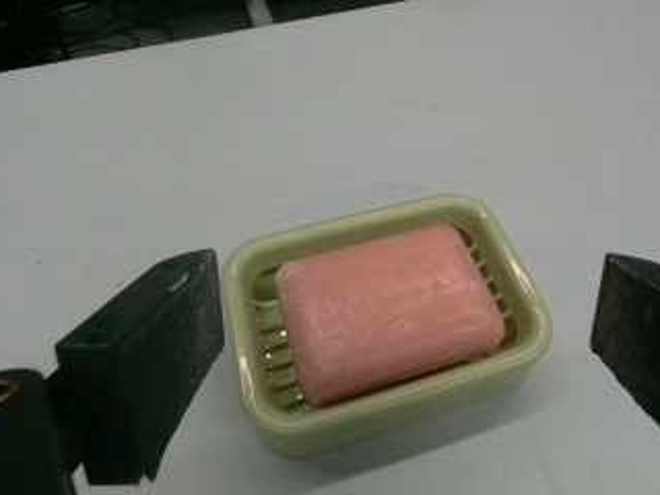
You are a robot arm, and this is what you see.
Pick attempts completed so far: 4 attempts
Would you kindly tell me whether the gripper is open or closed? The gripper is open, with its jaws spread apart.
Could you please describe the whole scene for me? A pink bar of soap rests in a pale green, rectangular dish with a slatted base, on a plain white surface. Dark gripper jaws can be seen at the left and right edges of the photo. Some cables are visible in the dark area at the top left.
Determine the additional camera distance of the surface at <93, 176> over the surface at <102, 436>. About 19.4 centimeters
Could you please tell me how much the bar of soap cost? Sorry, the photo can't show that.
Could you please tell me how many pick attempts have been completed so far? 4 attempts
